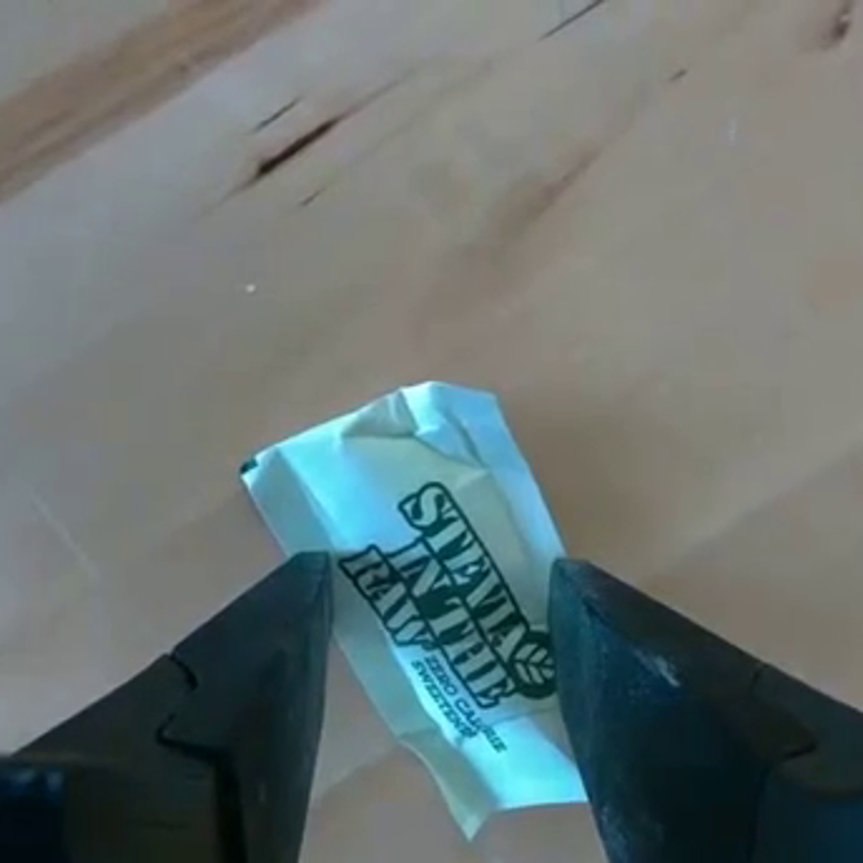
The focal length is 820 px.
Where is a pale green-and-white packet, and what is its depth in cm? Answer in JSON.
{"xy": [400, 490], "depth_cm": 9.9}
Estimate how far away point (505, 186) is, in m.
0.098
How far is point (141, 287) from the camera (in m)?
0.092
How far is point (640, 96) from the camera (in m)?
0.098
